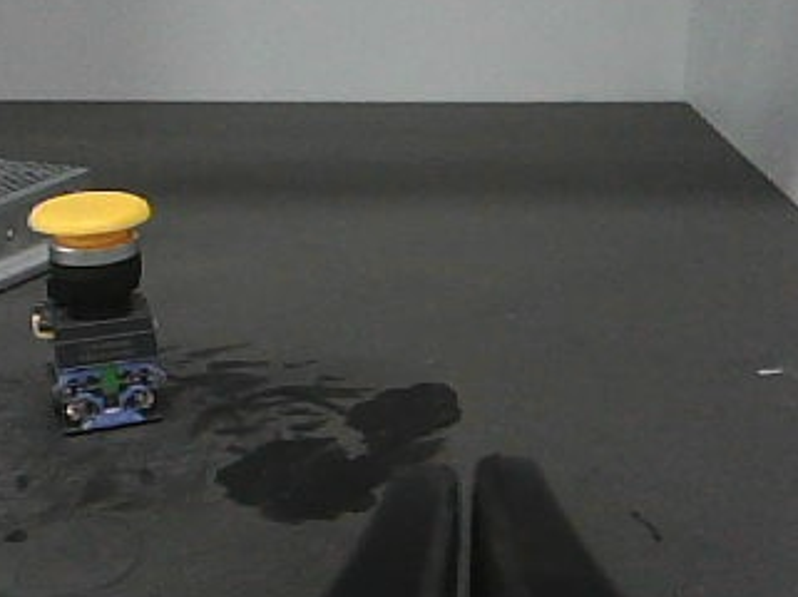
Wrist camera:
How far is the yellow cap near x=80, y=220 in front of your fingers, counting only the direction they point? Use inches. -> 10.8 inches
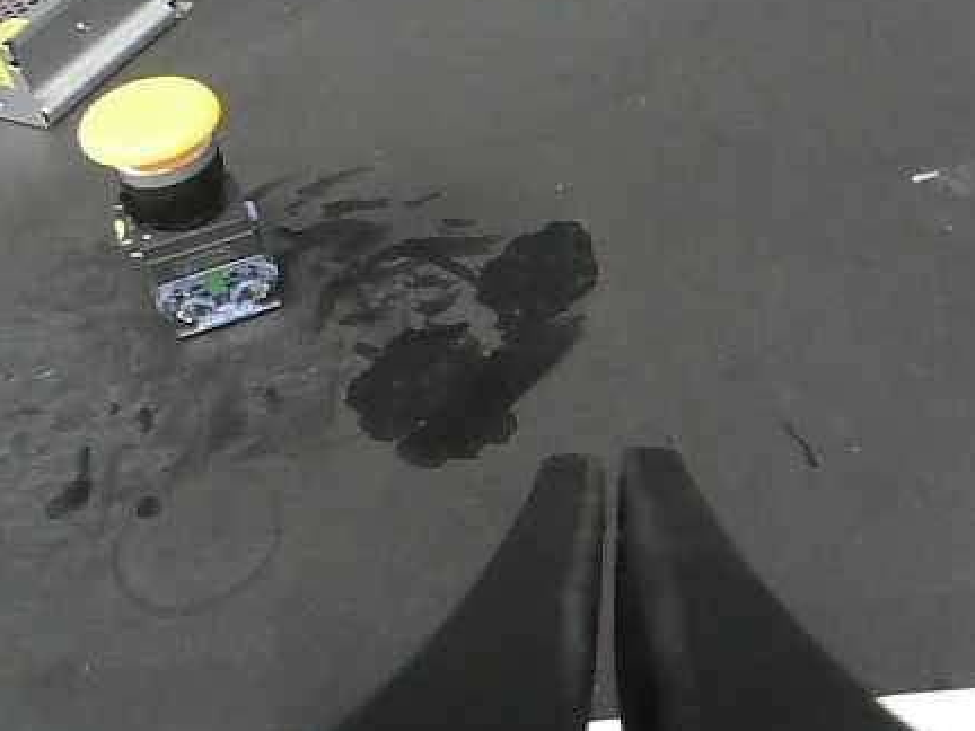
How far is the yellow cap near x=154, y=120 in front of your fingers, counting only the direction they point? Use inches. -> 8.2 inches
